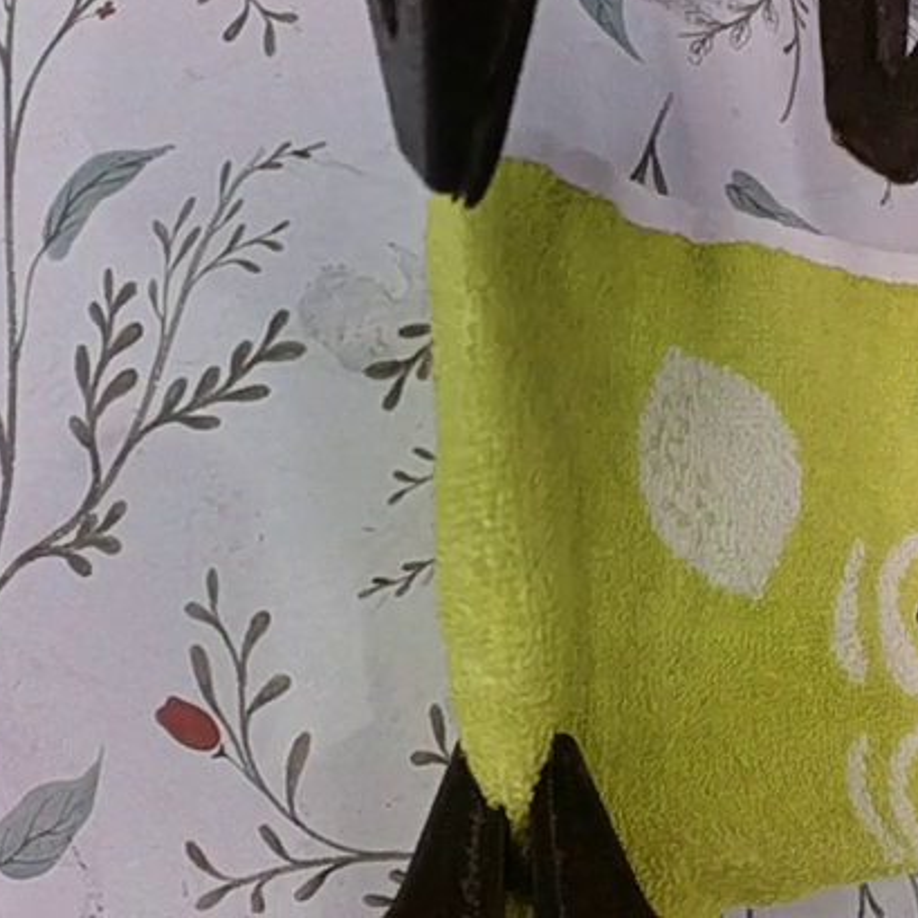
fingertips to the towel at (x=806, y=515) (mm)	70
